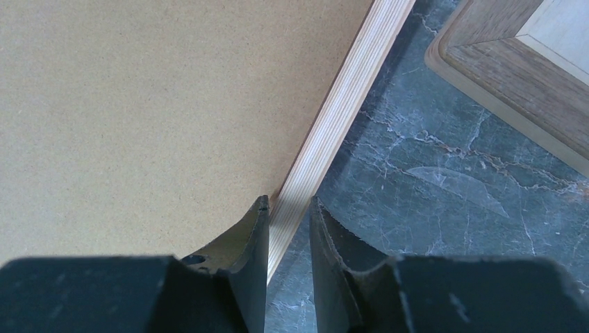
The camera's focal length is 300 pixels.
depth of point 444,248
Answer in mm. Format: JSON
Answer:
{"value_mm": 160}
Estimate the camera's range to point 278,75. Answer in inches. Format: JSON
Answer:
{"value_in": 5.8}
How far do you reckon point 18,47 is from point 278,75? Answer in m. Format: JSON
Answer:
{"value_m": 0.144}
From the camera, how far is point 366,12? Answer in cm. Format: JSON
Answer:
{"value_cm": 13.7}
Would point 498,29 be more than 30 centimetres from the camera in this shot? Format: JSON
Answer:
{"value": false}
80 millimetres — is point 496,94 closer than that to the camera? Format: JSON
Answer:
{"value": false}
